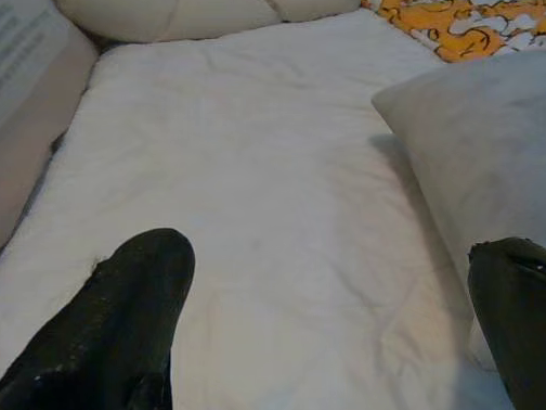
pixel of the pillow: (530,155)
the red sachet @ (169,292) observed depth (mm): can't see any red sachet
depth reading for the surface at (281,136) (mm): 648
